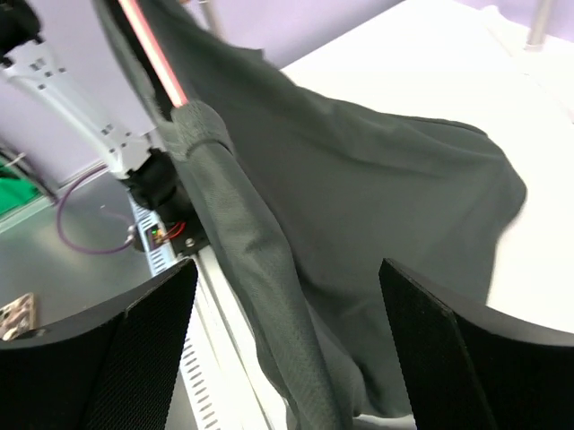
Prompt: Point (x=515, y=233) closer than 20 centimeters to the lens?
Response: No

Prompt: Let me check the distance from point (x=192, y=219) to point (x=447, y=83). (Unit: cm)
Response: 54.6 centimeters

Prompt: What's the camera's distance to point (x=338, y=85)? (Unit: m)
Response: 0.757 meters

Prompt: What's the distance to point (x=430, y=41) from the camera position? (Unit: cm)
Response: 75.7 centimeters

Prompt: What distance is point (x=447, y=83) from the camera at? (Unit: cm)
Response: 66.8 centimeters

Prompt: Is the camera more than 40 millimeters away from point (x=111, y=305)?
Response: Yes

